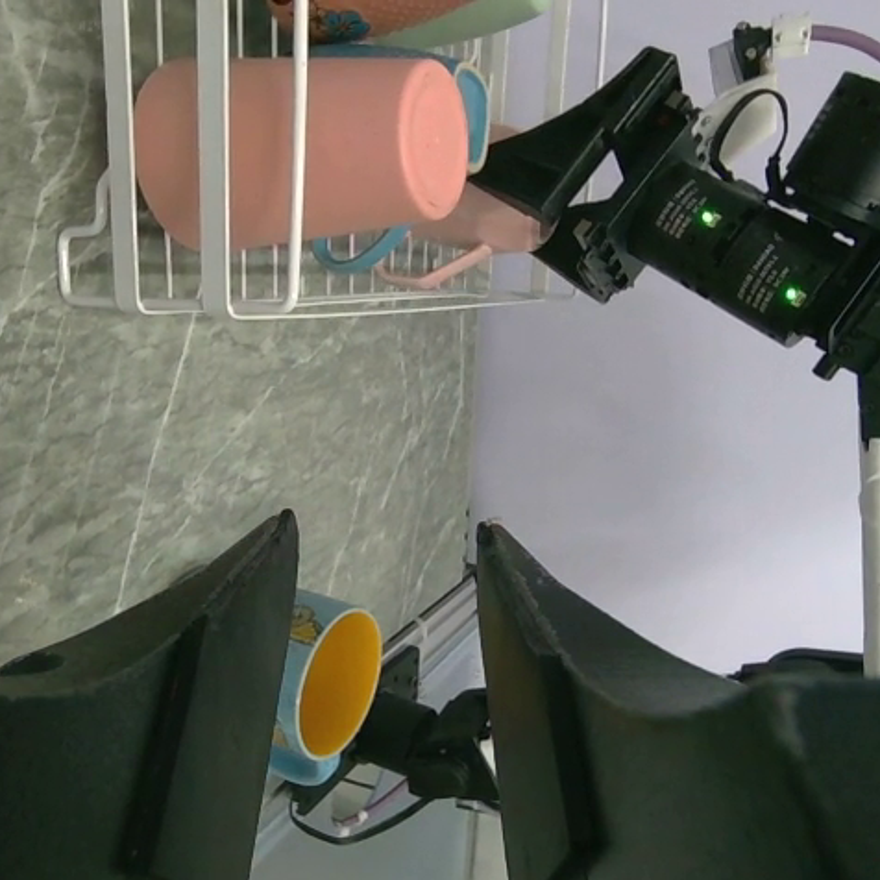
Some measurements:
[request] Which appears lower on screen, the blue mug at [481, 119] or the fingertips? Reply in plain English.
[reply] The fingertips are lower in the image.
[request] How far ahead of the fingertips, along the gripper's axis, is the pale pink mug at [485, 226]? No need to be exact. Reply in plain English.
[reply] Depth-wise, along the approach, the pale pink mug at [485, 226] lies in front of the fingers by 30 cm.
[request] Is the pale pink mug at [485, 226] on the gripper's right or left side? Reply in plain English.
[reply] The pale pink mug at [485, 226] is positioned to the gripper's right.
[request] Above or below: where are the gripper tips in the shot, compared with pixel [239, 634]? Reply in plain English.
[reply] The gripper tips appear above pixel [239, 634] in the shot.
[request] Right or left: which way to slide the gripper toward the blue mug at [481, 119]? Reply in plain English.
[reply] To line up with the blue mug at [481, 119], the gripper must shift right.
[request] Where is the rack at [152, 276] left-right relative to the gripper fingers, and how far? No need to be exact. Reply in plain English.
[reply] In the left-right direction, the rack is displaced from the claw by 14 cm left.
